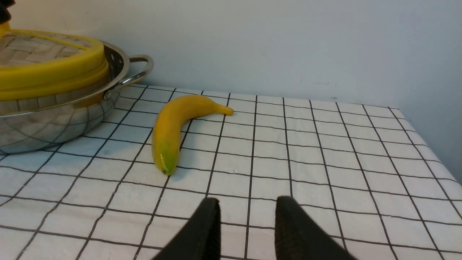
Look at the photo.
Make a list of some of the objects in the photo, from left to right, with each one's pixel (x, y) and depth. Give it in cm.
metal bowl: [21, 131]; 36.4 cm
yellow woven basket: [38, 69]; 35.3 cm
yellow banana: [166, 140]; 39.9 cm

